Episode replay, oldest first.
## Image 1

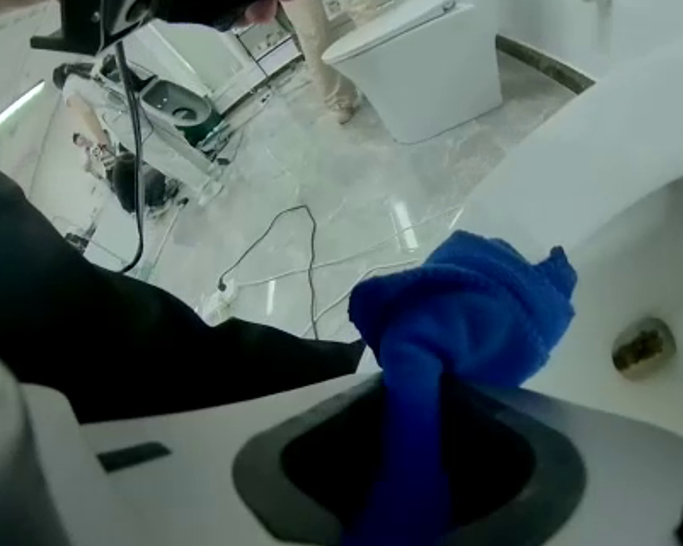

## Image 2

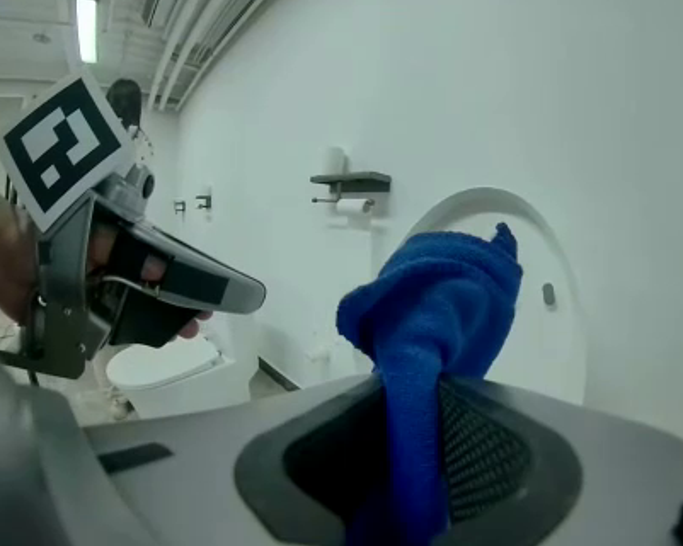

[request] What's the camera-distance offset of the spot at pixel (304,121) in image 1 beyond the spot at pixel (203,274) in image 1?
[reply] About 0.253 m.
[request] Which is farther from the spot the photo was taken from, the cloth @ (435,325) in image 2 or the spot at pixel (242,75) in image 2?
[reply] It's the spot at pixel (242,75) in image 2.
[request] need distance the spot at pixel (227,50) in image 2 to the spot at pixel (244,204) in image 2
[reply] 1.649 m
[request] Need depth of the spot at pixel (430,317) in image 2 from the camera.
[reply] The spot at pixel (430,317) in image 2 sits about 0.097 m away.
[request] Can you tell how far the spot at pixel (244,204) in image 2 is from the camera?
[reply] Somewhere near 1.549 m.
